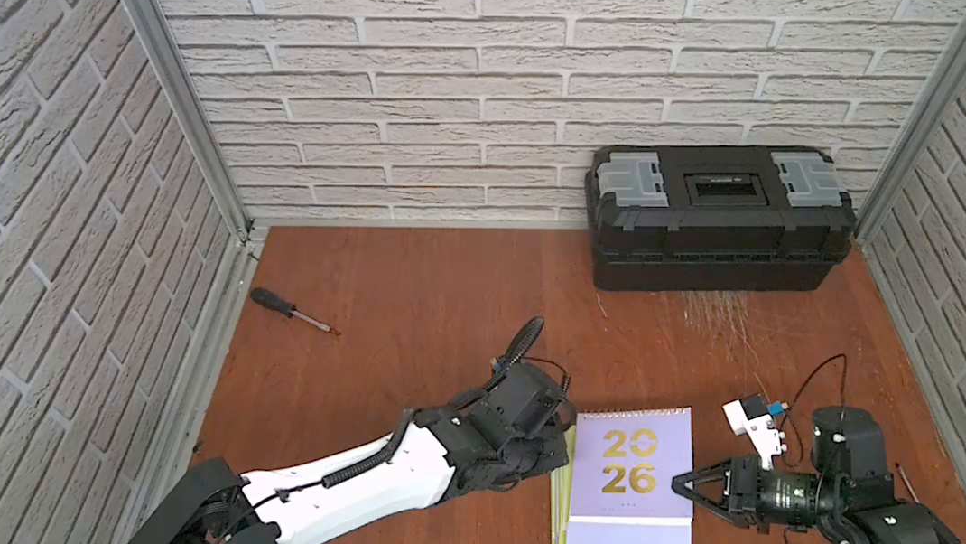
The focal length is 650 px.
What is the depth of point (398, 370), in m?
1.034
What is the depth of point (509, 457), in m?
0.682
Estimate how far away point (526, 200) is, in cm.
123.5
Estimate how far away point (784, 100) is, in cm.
107.9
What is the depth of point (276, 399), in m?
1.008
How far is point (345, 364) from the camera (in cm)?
104.3
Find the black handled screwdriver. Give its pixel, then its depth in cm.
(262, 295), 111.0 cm
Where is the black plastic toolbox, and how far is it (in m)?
(663, 218), 1.015 m
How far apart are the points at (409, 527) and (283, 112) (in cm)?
69.8
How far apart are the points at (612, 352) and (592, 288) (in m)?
0.131
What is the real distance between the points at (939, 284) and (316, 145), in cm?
107.0
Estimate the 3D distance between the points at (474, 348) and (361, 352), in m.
0.182
